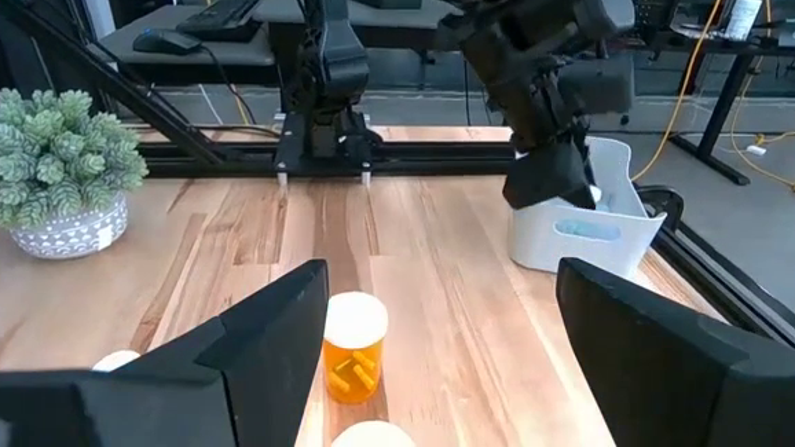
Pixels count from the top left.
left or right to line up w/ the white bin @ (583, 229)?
right
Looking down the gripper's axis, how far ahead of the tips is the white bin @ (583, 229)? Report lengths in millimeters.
approx. 282 millimeters
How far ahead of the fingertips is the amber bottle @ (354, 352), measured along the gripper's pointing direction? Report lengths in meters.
approx. 0.133 meters
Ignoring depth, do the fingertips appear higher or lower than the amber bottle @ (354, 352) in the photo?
higher
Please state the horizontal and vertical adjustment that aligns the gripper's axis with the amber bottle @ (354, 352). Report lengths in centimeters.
left 4.5 centimeters, down 13.2 centimeters
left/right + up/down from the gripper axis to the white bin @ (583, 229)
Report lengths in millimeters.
right 151 millimeters, down 114 millimeters
